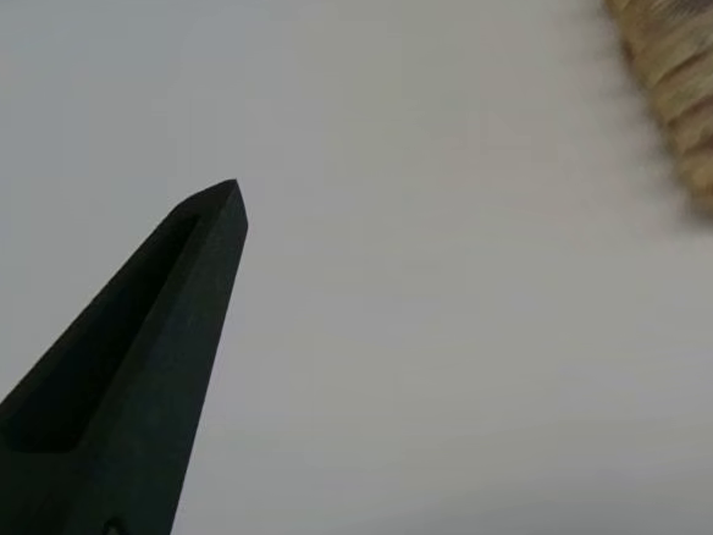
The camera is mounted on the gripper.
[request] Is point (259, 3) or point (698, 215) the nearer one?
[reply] point (698, 215)
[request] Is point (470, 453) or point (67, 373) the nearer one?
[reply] point (67, 373)
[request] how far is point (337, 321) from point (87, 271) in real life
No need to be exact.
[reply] 4 inches
